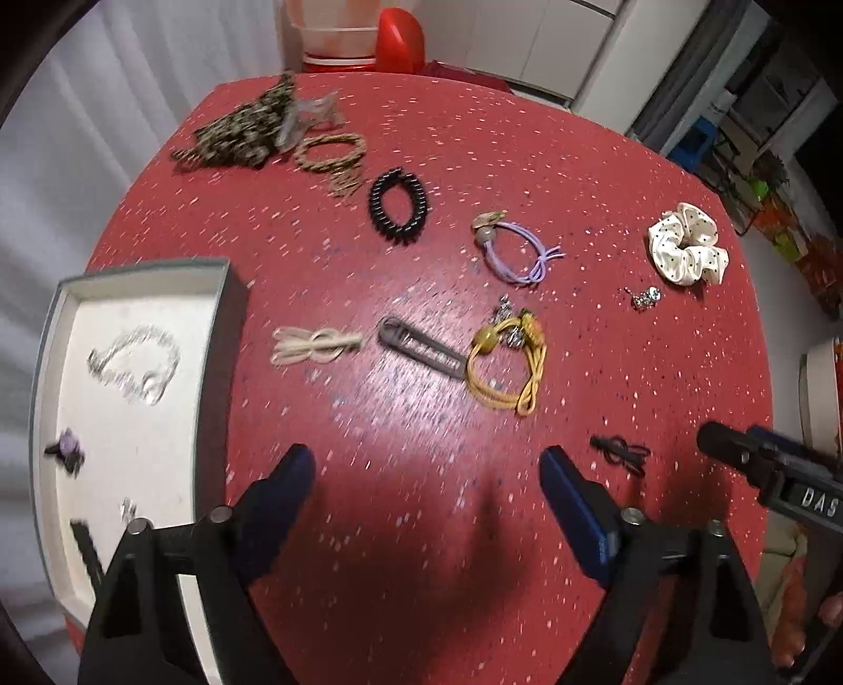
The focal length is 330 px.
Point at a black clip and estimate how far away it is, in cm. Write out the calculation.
Position in the image: (396, 334)
Opposite edges: (379, 325), (464, 368)
Apparent size = √((464 − 379)² + (368 − 325)²) = 95 px
Actual size ≈ 5.4 cm
Depth = focal length × actual size ÷ apparent size = 330 × 5.4 ÷ 95 = 18.8 cm
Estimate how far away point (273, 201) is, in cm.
20.3
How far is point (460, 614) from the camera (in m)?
0.145
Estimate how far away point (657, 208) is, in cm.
25.4
